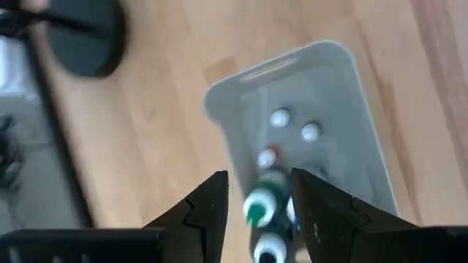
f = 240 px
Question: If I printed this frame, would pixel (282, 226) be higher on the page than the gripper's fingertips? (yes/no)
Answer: no

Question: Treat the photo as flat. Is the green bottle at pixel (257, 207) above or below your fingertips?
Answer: below

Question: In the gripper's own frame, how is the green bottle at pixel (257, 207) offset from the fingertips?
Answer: right by 0.3 inches; down by 2.8 inches; forward by 2.8 inches

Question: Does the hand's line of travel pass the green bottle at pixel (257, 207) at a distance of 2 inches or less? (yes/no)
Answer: no

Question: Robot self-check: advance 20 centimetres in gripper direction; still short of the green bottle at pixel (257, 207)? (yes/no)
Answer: no

